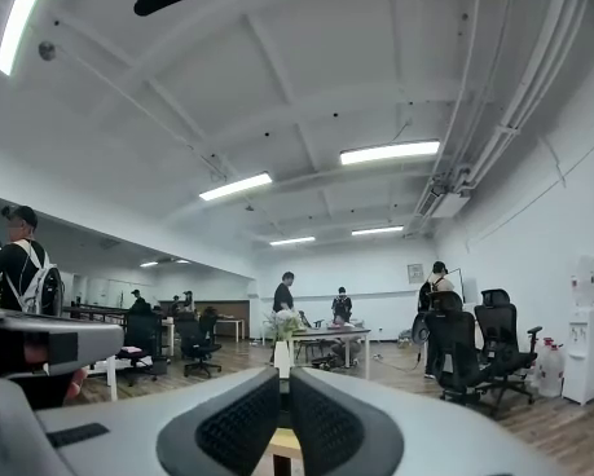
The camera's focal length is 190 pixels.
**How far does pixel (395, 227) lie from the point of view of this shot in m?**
4.39 m.

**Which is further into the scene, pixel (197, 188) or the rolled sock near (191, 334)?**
I don't see the rolled sock anywhere in the frame.

